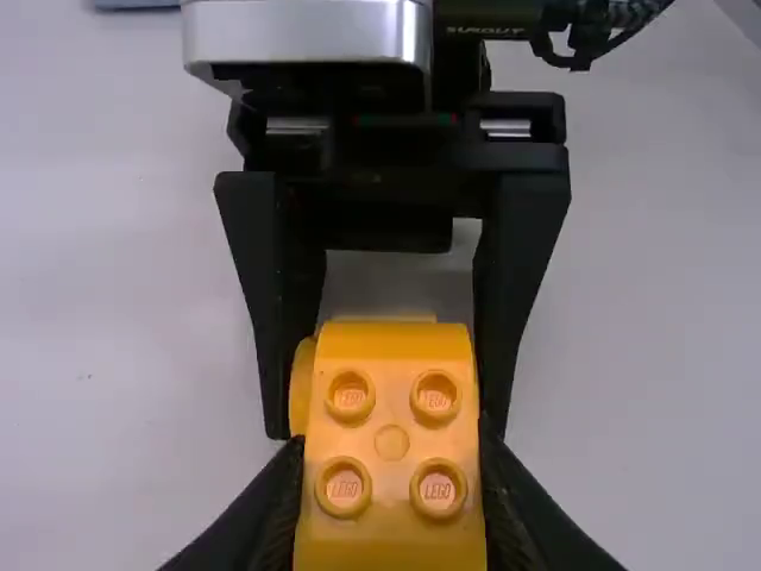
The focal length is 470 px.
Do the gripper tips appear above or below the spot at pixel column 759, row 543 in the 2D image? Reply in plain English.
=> The gripper tips appear above the spot at pixel column 759, row 543 in the 2D image.
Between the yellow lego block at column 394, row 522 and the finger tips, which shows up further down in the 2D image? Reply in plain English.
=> The yellow lego block at column 394, row 522 is further down in the 2D image.
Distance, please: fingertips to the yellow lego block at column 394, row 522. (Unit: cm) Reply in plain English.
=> My estimate: 1.8 cm.
